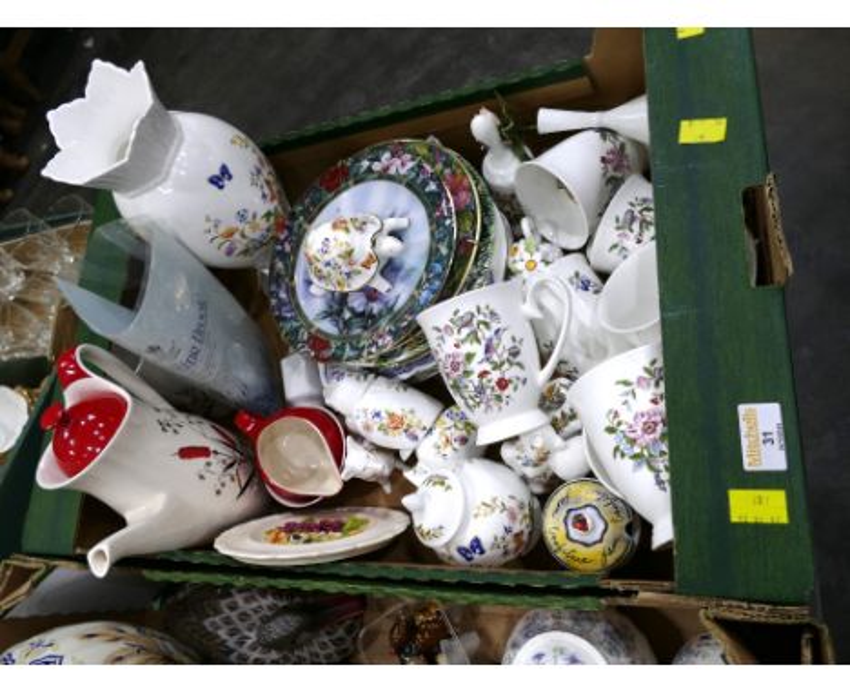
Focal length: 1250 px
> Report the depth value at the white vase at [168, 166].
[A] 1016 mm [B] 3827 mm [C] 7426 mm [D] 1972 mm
A
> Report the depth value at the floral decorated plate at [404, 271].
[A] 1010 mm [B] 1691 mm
A
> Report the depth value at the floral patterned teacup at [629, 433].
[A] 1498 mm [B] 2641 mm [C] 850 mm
C
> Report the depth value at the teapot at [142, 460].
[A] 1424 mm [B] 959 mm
B
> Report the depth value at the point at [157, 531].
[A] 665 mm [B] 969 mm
B
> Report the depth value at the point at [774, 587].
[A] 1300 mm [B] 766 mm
B
